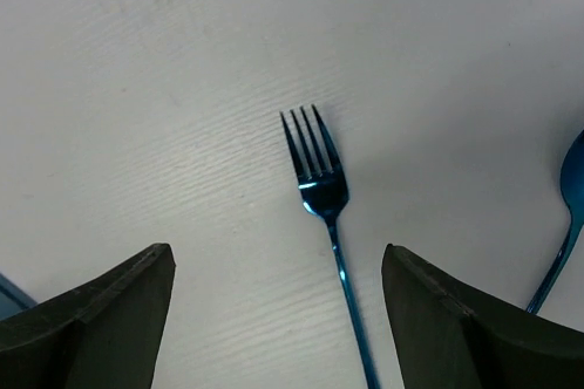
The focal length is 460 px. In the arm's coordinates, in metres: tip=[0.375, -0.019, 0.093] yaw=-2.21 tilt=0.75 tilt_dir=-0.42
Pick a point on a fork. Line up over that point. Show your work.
Fork: pixel (321, 182)
Where the gripper would land: (312, 208)
Error right in the picture: about 0.005 m
Error up in the picture: about 0.014 m
Picture right, in the arm's axes = (cos(yaw), sin(yaw)) = (cos(-2.21), sin(-2.21)) = (-0.597, -0.803)
Picture up, in the arm's axes = (-sin(yaw), cos(yaw)) = (0.803, -0.597)
Move = error right * picture right + error up * picture up = 0.005 * (-0.597, -0.803) + 0.014 * (0.803, -0.597) = (0.008, -0.012) m
New position = tip + move = (0.375, -0.019) + (0.008, -0.012) = (0.383, -0.031) m
Distance to move = sqrt(0.008^2 + (-0.012)^2) = 0.014 m
Lined up to begin with (within 0.02 m)? 0.014 < 0.02, so yes
